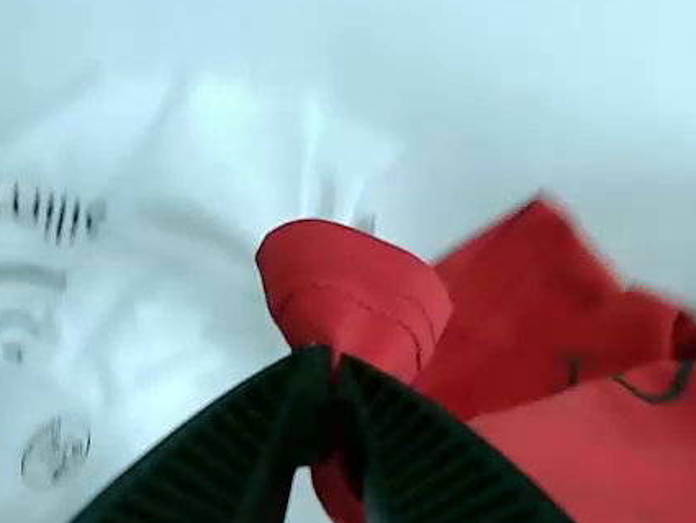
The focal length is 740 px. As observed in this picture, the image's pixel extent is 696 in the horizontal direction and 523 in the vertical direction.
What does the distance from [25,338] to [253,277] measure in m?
0.106

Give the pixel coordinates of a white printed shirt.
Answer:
(76,313)

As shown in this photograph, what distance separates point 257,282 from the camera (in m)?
0.310

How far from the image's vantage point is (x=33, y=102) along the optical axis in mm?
365

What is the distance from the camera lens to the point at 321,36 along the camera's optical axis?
1.176 ft

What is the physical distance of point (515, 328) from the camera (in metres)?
0.310

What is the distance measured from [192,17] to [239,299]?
0.491ft

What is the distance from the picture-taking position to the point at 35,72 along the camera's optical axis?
368 mm

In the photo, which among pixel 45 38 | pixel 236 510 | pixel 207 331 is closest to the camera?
pixel 236 510

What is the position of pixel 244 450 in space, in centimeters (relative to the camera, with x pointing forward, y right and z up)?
(10.5, -1.5, -2.7)

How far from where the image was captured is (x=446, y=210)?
1.092 feet

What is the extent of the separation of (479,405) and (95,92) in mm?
223

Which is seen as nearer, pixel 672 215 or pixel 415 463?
pixel 415 463

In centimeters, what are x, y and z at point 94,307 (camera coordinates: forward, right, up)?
(32.0, -10.8, -2.0)

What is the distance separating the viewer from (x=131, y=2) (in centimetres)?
37.3

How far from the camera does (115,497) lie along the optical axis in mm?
95

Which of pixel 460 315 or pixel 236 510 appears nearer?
pixel 236 510
